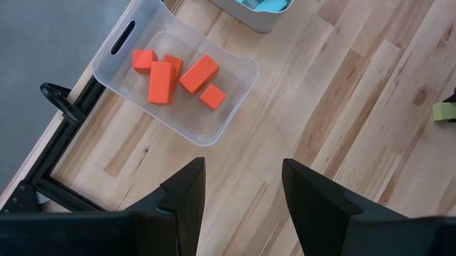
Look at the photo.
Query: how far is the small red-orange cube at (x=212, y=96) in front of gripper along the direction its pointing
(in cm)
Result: The small red-orange cube at (x=212, y=96): 25.7 centimetres.
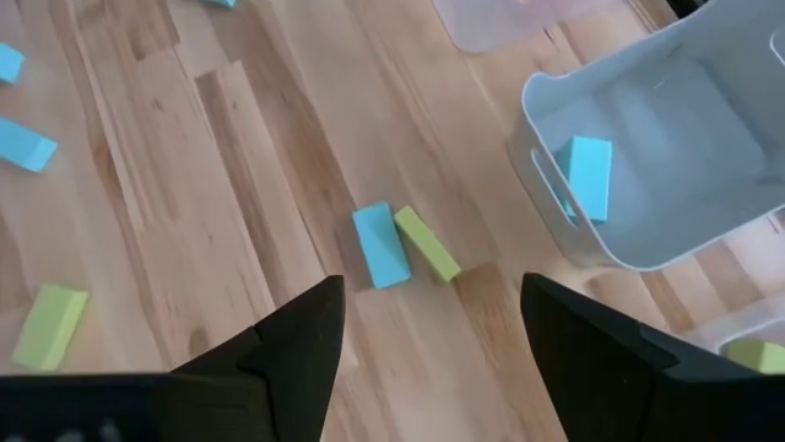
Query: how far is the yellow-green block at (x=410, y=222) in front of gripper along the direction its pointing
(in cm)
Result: The yellow-green block at (x=410, y=222): 17.3 centimetres.
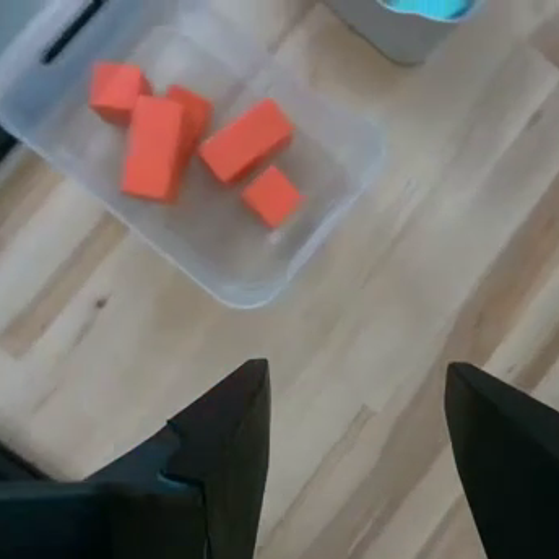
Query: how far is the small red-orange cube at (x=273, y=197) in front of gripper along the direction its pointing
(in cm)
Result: The small red-orange cube at (x=273, y=197): 25.5 centimetres.
